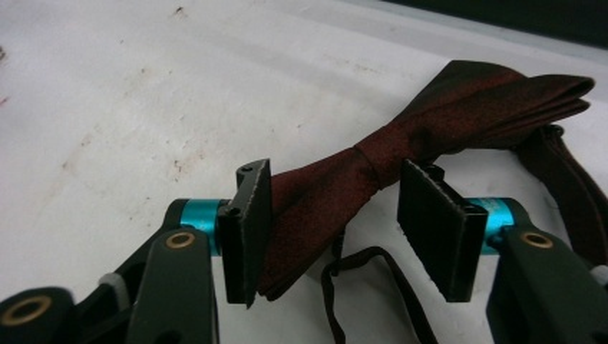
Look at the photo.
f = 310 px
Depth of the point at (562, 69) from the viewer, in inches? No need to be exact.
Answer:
5
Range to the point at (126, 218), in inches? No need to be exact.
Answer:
6
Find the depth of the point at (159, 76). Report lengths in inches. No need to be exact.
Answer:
7
